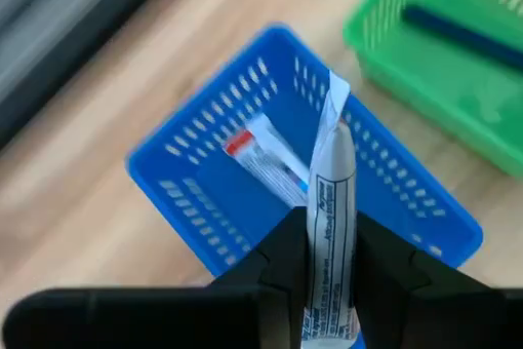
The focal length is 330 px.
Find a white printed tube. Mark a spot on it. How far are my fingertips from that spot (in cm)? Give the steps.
Where the fingertips would meet: pixel (326, 225), depth ≈ 11.0 cm
White printed tube: pixel (330, 326), depth ≈ 8.8 cm
Ahead = object depth - fingertip depth = 8.8 - 11.0 = -2.2 cm
Right of the fingertips ≈ -0.1 cm
Down from the fingertips ≈ 2.3 cm
Straight-line distance = sqrt(ahead^2 + right^2 + down^2) = sqrt((-2.2)^2 + (-0.1)^2 + 2.3^2) = 3.2 cm
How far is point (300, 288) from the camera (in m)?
0.08
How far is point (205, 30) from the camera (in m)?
0.23
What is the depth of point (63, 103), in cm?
23.8
